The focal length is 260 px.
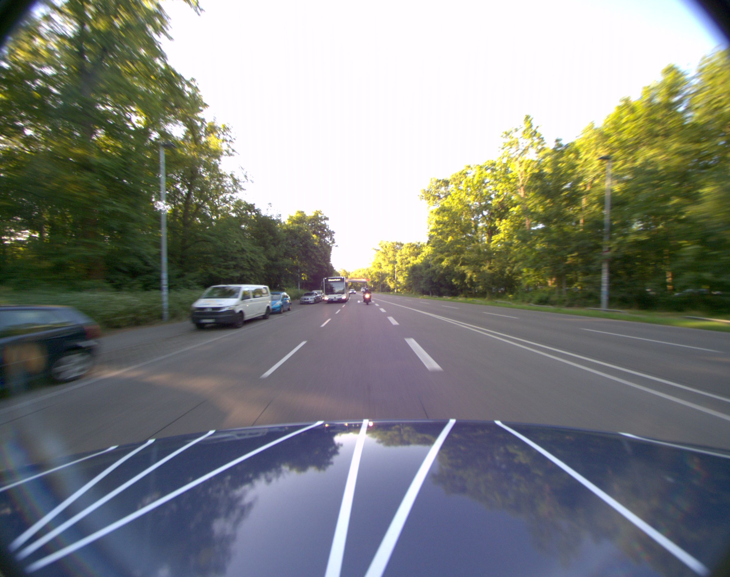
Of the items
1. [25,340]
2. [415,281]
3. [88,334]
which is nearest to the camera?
[25,340]

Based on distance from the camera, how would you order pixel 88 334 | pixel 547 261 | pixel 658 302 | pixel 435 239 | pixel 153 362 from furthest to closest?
pixel 435 239, pixel 547 261, pixel 658 302, pixel 153 362, pixel 88 334

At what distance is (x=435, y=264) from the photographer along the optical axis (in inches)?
1526

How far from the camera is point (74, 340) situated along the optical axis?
4.75m

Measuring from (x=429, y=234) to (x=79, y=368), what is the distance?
4345 centimetres

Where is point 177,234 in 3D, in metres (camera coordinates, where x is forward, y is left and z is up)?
(21.65, 15.97, 4.81)

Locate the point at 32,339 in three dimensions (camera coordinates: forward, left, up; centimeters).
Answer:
(451, 586, -85)

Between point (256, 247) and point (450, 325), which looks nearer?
point (450, 325)

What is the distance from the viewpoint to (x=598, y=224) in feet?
46.7

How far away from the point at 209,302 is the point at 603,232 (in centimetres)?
2152

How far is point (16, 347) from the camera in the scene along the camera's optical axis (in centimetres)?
399

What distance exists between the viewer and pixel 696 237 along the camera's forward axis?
12.2m

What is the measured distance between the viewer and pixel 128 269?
14100mm

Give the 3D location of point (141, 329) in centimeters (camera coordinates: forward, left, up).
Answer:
(1107, 971, -164)

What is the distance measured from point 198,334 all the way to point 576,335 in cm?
1369

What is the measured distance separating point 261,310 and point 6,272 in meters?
10.2

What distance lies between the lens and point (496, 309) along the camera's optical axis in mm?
17186

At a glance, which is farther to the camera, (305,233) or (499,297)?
(305,233)

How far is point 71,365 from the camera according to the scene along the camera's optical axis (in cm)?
474

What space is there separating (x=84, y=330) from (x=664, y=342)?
44.9 feet

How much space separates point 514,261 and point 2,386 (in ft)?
108

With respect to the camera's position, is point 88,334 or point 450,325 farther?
point 450,325

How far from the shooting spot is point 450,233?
32836 millimetres
